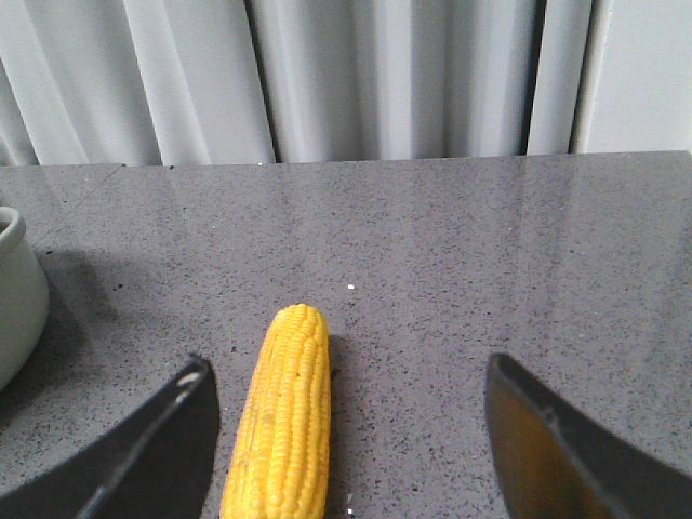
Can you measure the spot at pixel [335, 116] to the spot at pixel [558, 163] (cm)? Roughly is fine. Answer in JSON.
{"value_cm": 27}
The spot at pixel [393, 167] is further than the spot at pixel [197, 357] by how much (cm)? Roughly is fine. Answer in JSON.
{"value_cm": 25}
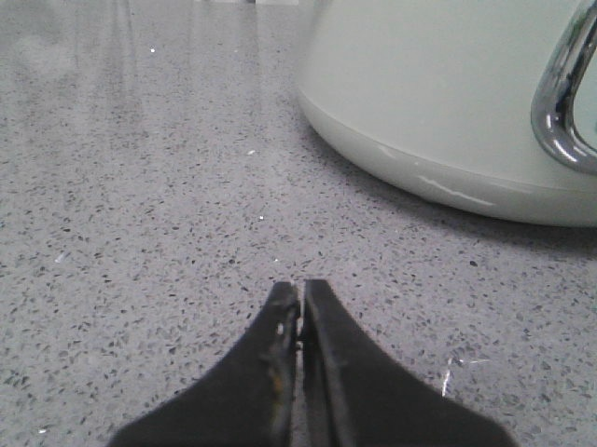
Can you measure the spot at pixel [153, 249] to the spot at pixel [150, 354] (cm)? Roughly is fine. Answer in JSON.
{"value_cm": 6}
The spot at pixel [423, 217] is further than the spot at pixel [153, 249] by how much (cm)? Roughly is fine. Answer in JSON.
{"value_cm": 3}
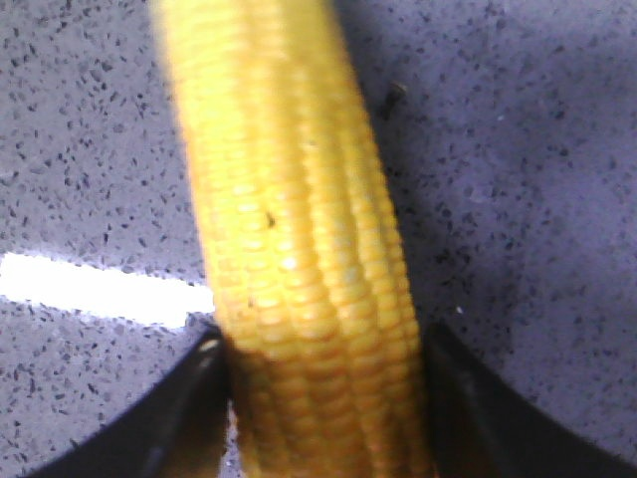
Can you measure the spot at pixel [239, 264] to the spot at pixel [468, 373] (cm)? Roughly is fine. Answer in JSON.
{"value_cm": 5}
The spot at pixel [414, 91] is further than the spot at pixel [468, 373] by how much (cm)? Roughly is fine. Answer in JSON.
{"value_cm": 6}
